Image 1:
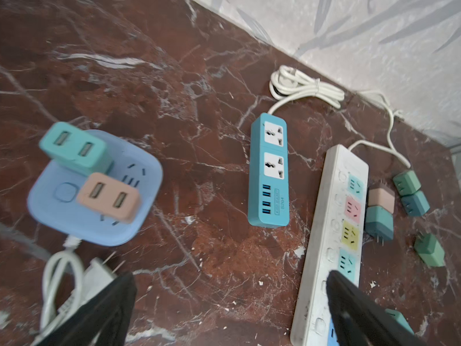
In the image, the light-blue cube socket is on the right.
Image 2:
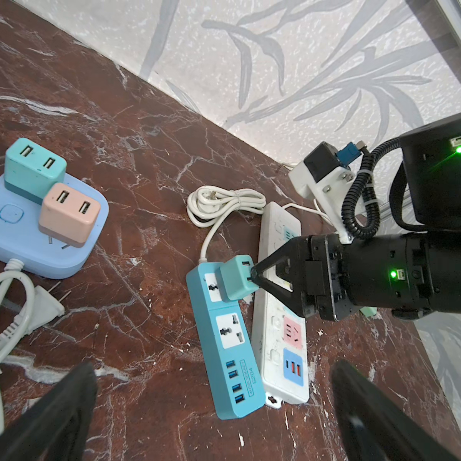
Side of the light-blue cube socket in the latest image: left.
